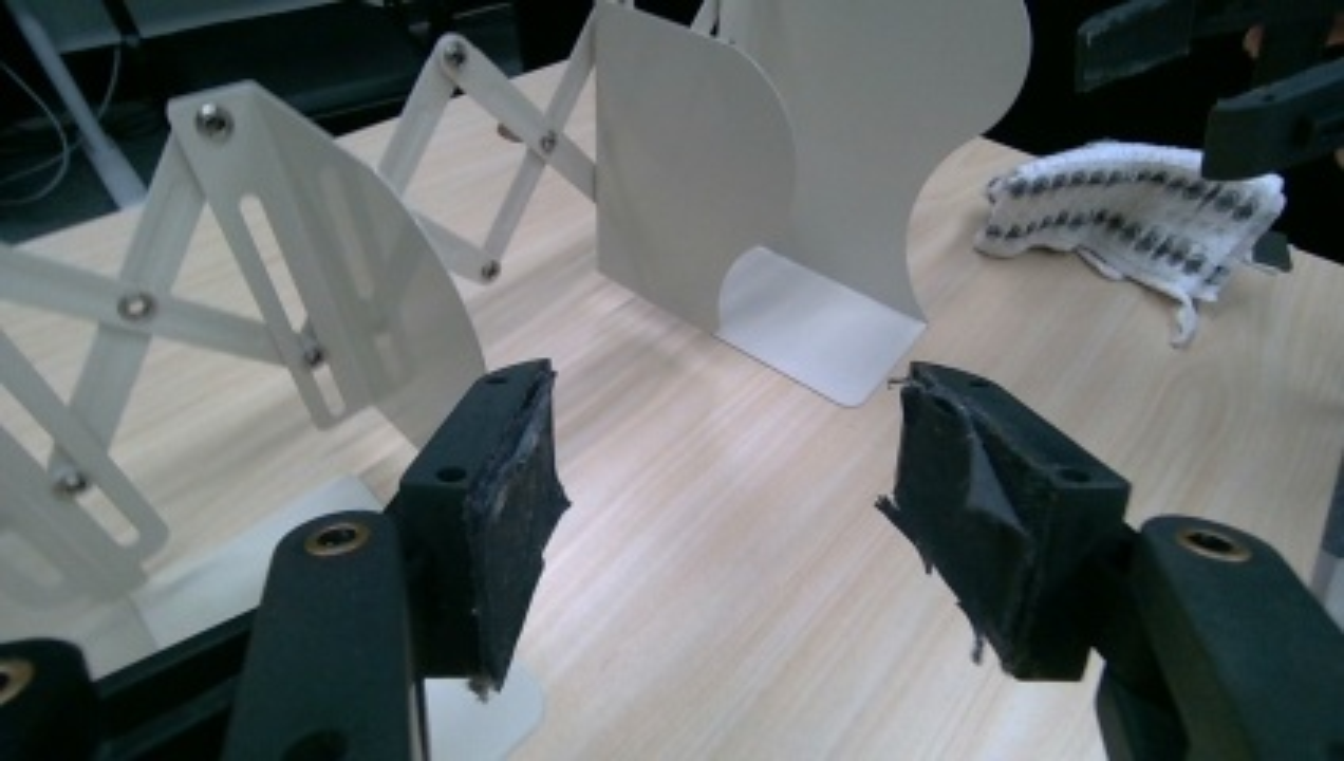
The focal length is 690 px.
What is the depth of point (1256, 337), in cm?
37.9
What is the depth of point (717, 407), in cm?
32.5
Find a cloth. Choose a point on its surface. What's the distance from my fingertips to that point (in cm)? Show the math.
Where the fingertips would meet: pixel (730, 425), depth: about 11.4 cm
Cloth: pixel (1136, 217), depth: about 39.9 cm
Forward = object depth - fingertip depth = 39.9 - 11.4 = 28.5 cm
Right of the fingertips: about 26.2 cm
Down from the fingertips: about -10.3 cm
Distance = sqrt(forward^2 + right^2 + down^2) = sqrt(28.5^2 + 26.2^2 + (-10.3)^2) = 40.1 cm
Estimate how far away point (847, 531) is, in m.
0.280
